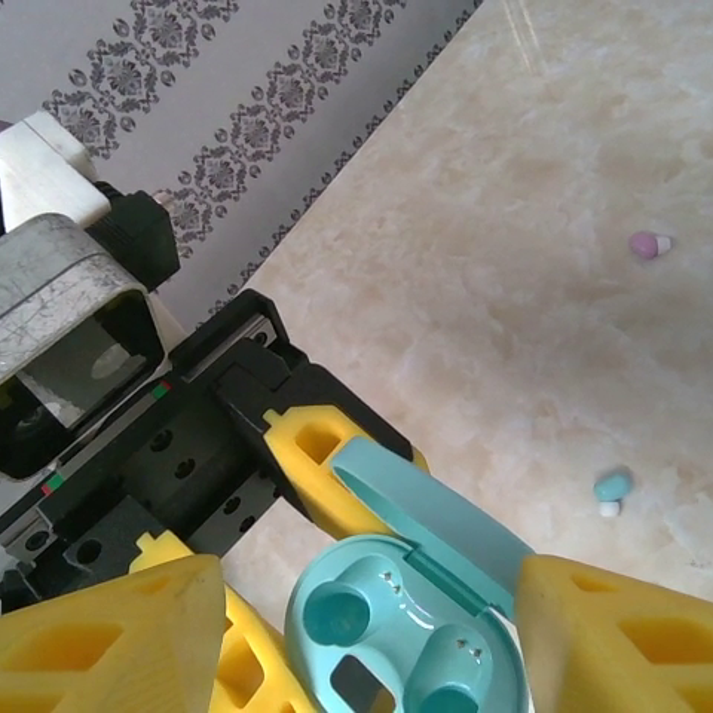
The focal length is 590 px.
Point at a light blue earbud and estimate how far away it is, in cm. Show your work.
Pixel: (612, 486)
Opposite edges: (600, 511), (623, 467)
Apparent size = √((623 - 600)² + (511 - 467)²) = 50 px
Actual size ≈ 3.1 cm
Distance = focal length × actual size / apparent size = 590 × 3.1 / 50 = 36.6 cm
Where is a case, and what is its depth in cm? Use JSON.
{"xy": [413, 639], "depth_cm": 12.1}
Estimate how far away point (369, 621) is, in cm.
12.6
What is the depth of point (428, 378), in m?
0.463
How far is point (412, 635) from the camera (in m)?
0.121
